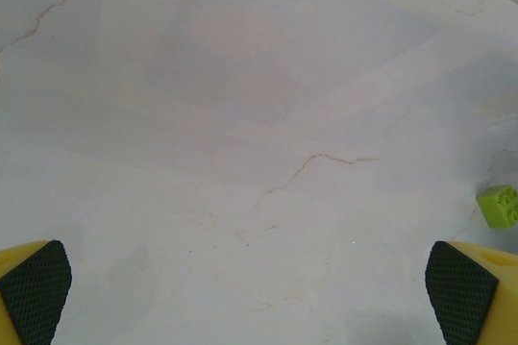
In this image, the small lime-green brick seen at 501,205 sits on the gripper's right.
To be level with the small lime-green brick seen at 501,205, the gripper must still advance 216 mm.
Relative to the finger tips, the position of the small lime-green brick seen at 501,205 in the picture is higher.
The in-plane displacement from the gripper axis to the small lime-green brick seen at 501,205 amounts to 242 mm right and 154 mm down.
